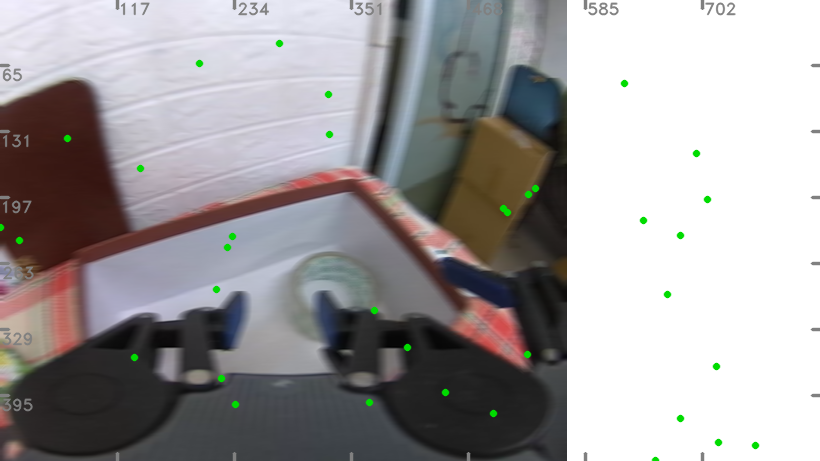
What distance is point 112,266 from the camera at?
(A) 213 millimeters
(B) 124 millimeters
(A)
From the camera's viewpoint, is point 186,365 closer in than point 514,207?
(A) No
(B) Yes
(B)
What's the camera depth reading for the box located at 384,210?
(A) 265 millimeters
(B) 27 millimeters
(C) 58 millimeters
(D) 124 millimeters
(A)
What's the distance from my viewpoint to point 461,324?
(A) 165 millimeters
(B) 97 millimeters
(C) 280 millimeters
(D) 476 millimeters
(C)
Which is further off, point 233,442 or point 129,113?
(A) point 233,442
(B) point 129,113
(B)
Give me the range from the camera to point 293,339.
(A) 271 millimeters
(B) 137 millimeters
(A)
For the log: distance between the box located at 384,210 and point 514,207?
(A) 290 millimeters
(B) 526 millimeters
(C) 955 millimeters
(C)
